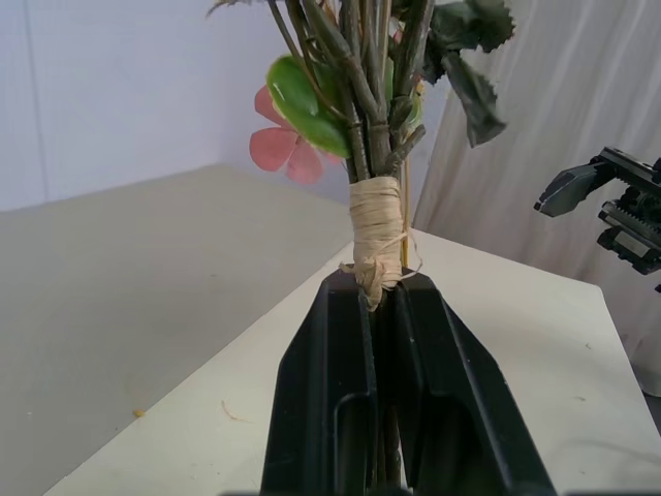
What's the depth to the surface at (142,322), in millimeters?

roughly 403 millimeters

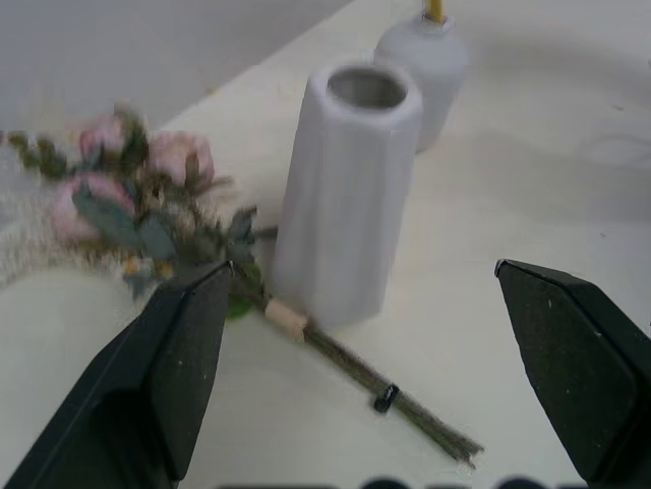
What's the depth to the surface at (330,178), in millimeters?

roughly 160 millimeters

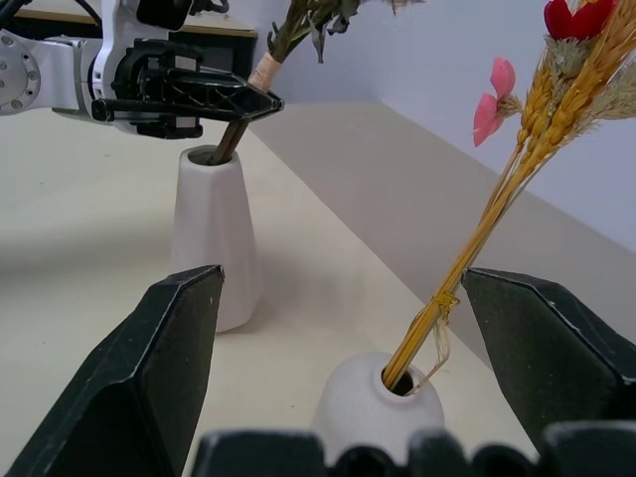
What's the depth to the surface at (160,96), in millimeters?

roughly 245 millimeters

